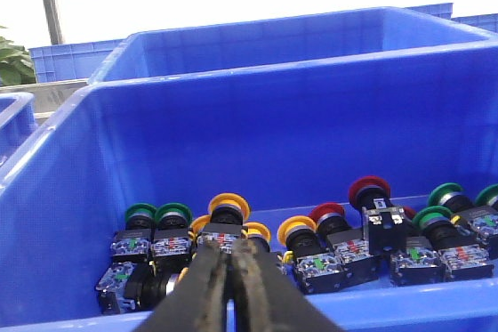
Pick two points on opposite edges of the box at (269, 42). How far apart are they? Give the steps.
Actual size ~ 42.2 cm
Opposite edges: (106, 57), (458, 25)
Apparent size = sqrt((458 - 106)**2 + (57 - 25)**2) = 353 px
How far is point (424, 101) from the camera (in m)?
0.429
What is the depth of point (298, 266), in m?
0.364
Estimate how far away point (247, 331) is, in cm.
8.5
